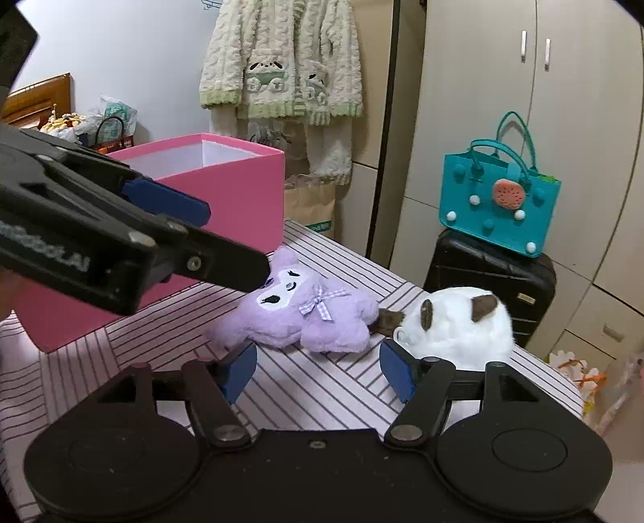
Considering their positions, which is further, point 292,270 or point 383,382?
point 292,270

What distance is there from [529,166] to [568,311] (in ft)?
1.518

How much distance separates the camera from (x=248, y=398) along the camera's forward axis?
0.182 metres

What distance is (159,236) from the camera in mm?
76

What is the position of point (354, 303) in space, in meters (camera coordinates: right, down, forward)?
(0.025, 0.016, 0.202)

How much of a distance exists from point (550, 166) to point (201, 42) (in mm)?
1519

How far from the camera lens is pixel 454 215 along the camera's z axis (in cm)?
70.1

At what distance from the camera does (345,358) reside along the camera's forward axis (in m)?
0.216

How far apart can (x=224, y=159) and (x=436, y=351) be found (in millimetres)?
340

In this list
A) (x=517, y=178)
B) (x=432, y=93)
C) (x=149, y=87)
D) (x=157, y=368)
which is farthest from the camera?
(x=149, y=87)

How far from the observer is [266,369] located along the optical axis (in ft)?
0.667

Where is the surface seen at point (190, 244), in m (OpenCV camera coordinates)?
(-0.041, -0.011, 0.090)

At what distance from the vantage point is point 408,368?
0.342ft

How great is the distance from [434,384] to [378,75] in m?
1.160

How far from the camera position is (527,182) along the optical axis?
53.7 cm

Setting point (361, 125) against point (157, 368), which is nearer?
point (157, 368)

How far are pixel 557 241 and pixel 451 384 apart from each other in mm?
884

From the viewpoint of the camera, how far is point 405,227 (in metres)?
1.006

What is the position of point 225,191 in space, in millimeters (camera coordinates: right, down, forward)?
(-81, -78, 249)

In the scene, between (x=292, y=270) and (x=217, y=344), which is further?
(x=292, y=270)

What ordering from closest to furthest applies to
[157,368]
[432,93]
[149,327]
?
1. [157,368]
2. [149,327]
3. [432,93]

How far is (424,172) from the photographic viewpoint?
87.3cm

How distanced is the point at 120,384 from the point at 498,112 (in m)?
0.940
